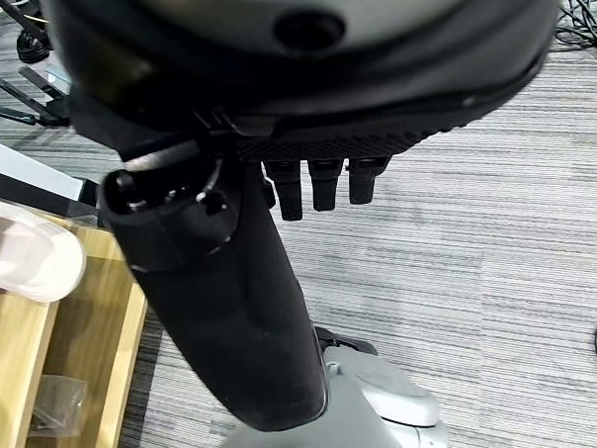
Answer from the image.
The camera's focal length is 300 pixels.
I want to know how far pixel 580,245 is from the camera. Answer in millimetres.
526 mm

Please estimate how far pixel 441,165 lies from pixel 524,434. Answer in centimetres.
47.4 cm

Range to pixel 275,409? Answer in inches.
3.6 in

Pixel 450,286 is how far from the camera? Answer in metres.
0.549 m

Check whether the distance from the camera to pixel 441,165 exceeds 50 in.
no

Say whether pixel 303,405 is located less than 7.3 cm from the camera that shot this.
no

